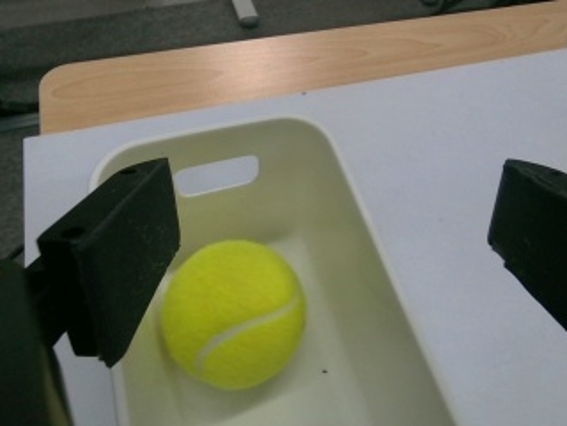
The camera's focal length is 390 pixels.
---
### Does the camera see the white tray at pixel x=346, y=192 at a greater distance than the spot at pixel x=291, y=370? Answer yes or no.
no

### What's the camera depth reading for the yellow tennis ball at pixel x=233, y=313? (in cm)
15.6 cm

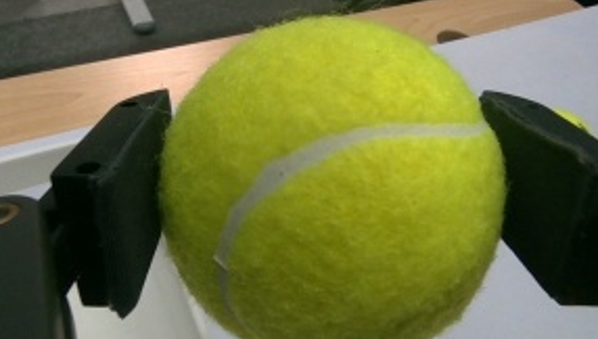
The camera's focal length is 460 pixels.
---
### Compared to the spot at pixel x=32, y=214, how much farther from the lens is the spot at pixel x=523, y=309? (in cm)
22.1 cm

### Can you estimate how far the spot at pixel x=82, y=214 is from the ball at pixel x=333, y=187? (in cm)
4.2 cm

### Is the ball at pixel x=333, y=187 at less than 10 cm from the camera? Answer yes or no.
yes

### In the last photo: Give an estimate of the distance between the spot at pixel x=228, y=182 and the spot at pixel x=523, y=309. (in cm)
27.9 cm

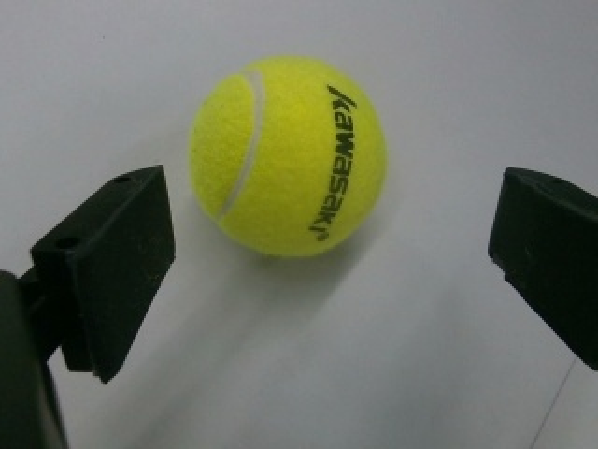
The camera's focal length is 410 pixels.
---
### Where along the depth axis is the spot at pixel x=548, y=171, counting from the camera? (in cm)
19.9 cm

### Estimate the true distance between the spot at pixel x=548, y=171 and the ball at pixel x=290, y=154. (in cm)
15.7 cm

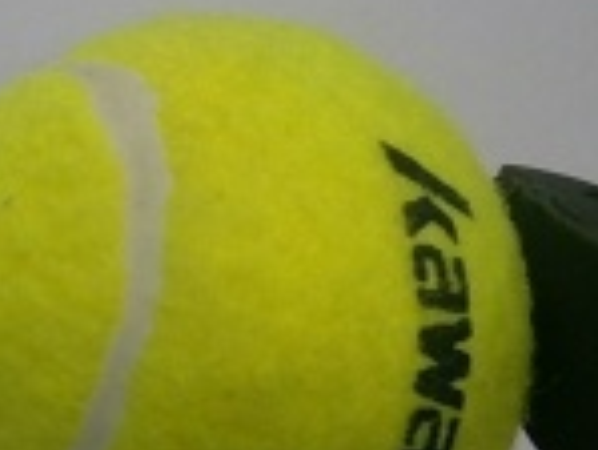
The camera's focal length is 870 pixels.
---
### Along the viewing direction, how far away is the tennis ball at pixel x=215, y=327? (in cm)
7.5 cm

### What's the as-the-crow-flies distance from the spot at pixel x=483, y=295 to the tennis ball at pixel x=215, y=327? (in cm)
2.8 cm

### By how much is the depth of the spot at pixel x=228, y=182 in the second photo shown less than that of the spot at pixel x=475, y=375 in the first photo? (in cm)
13.0 cm

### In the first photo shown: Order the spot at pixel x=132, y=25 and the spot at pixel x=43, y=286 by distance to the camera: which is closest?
the spot at pixel x=43, y=286

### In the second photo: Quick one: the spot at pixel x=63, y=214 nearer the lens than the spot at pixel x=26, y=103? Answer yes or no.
yes

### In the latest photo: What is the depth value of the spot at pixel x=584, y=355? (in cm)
9.9 cm

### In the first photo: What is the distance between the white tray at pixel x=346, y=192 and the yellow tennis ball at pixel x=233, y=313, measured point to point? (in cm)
6.7 cm

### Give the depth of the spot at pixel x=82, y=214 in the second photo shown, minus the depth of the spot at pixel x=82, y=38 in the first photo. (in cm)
-129.5 cm

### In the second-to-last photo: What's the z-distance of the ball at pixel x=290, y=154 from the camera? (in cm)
10.8 cm

